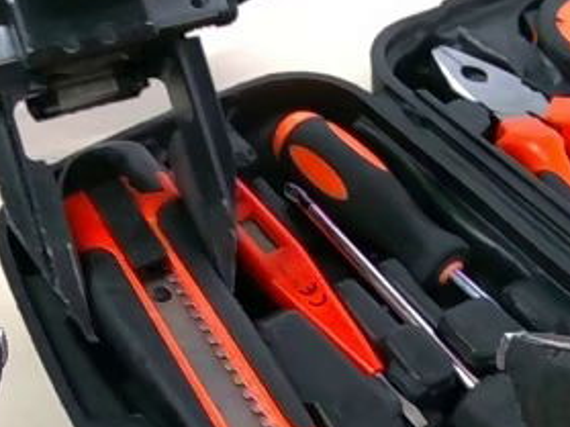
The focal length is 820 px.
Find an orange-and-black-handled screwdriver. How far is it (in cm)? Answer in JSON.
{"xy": [325, 160], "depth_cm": 27.1}
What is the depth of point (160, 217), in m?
0.245
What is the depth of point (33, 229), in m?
0.223
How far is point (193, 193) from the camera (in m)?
0.242
